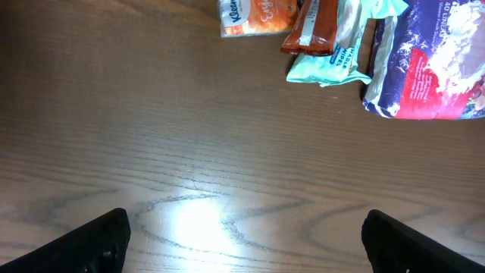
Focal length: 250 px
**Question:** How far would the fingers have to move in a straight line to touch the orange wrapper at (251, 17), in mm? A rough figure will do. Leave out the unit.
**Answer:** 189

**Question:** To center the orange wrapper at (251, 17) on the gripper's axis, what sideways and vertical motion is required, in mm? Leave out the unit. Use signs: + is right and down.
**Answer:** [7, -71]

